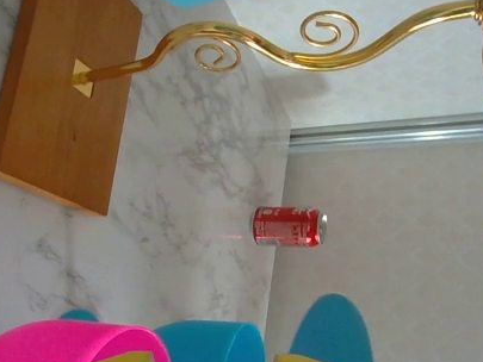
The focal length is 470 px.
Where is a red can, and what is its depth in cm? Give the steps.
Pixel: (278, 225)
Opposite edges: (253, 226), (326, 226)
Size in the image = 326 − 253 = 73 px
True size ≈ 11.6 cm
Depth = focal length × true size / size in the image = 470 × 11.6 / 73 = 74.7 cm
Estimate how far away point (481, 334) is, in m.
0.75
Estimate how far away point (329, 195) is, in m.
0.94
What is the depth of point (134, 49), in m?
0.45
